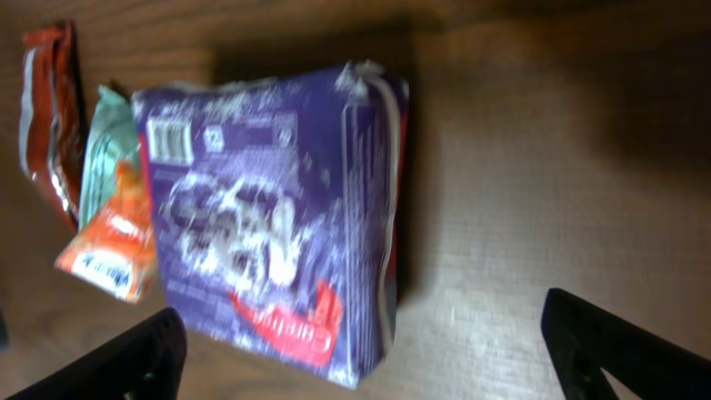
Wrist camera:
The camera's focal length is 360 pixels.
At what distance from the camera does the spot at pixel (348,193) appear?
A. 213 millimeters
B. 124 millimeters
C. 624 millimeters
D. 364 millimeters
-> B
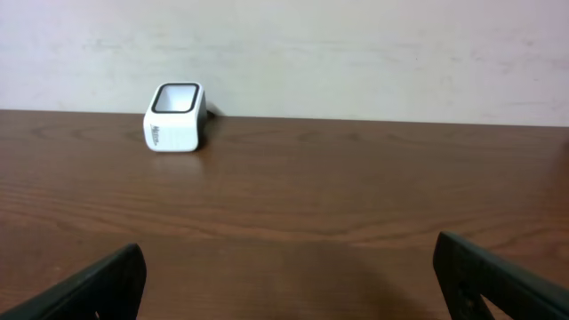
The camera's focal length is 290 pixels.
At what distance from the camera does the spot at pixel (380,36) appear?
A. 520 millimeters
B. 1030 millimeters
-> A
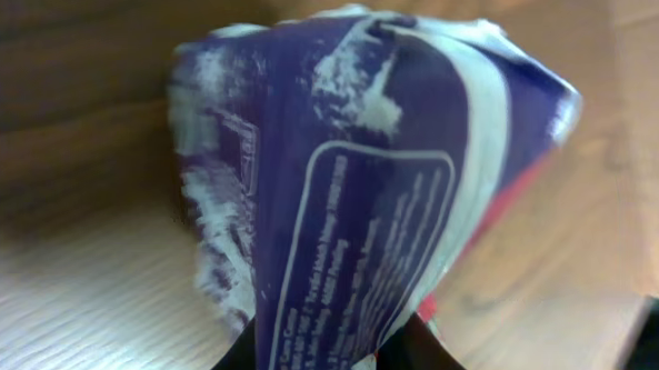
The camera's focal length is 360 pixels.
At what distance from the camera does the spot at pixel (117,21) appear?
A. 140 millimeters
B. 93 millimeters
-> A
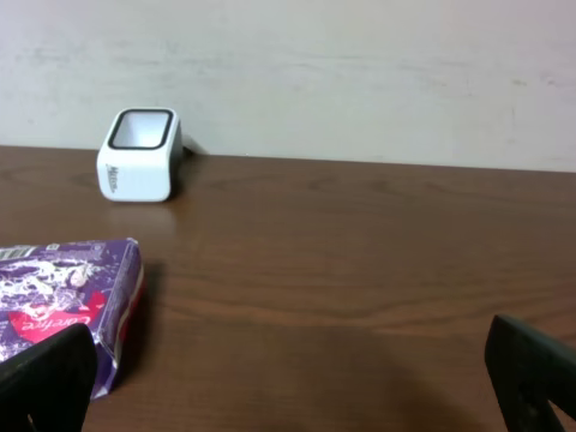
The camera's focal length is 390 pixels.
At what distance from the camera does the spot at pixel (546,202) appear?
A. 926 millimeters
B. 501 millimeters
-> B
